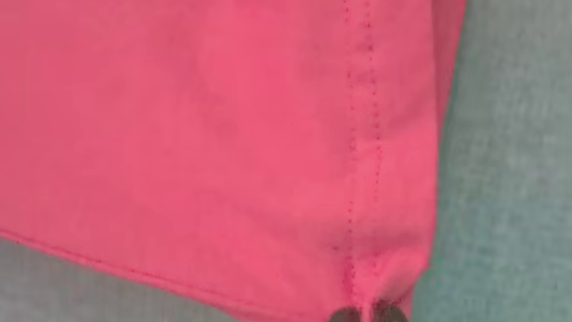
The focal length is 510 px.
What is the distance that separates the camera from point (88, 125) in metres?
0.163

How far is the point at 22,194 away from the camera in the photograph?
168 mm

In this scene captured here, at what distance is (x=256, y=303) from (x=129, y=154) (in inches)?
2.26

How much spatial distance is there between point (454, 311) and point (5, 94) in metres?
0.146

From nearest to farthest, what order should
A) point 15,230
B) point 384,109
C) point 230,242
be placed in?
point 384,109 < point 230,242 < point 15,230

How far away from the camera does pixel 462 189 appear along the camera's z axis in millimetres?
133

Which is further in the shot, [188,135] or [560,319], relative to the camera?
[188,135]

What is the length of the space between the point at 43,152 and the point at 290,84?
83 millimetres

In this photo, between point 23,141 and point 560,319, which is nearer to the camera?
point 560,319

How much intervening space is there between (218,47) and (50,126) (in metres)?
0.058

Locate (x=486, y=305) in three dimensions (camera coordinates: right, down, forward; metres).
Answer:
(0.054, 0.038, 0.128)

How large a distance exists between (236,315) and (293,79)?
2.55 inches

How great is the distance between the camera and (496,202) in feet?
0.428

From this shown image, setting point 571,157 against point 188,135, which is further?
point 188,135

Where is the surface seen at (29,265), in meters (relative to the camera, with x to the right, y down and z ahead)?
(-0.080, 0.033, 0.169)

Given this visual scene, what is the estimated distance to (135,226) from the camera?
155 millimetres

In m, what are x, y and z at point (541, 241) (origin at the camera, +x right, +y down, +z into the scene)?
(0.067, 0.020, 0.126)

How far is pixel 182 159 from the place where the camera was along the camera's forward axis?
15.2 cm

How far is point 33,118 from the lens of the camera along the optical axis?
0.168 meters

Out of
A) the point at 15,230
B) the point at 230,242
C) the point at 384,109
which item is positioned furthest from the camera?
the point at 15,230

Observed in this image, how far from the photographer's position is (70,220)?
16.2 cm

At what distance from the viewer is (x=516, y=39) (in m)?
0.135

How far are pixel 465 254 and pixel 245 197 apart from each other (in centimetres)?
6.1
